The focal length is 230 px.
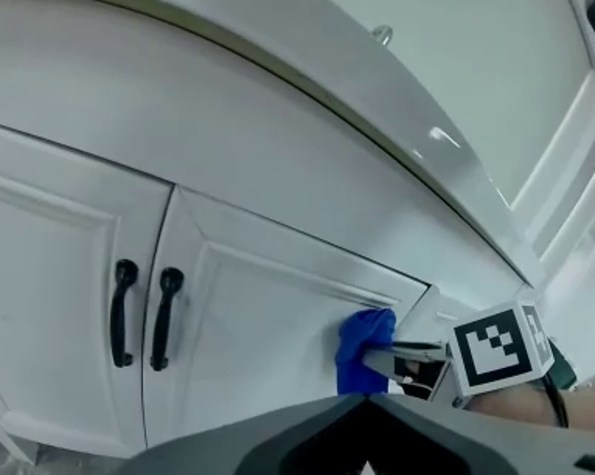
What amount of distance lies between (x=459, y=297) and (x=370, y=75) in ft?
1.020

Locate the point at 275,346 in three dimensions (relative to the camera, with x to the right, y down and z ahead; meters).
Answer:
(-0.030, 0.124, 0.258)

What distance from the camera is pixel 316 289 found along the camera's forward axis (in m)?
0.235

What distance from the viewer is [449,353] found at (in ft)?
0.518

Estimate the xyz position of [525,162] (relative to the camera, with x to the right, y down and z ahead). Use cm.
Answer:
(132.4, -54.3, 98.6)

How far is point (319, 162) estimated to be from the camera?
0.182 m

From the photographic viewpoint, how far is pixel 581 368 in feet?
3.451

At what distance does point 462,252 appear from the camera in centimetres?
25.6

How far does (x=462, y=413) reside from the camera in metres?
0.058

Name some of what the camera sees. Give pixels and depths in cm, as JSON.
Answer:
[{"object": "handles", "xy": [160, 322], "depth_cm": 18.5}, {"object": "cloth", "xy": [365, 351], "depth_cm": 24.0}]

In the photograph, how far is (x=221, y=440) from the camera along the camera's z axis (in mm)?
62

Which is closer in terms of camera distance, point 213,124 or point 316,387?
point 213,124

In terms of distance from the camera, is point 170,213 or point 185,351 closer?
point 170,213

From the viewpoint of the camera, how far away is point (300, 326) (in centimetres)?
25.3

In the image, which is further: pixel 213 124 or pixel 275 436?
pixel 213 124

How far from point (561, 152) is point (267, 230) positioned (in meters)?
1.963

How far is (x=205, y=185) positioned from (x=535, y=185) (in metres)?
1.832

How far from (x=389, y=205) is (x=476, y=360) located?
0.516ft
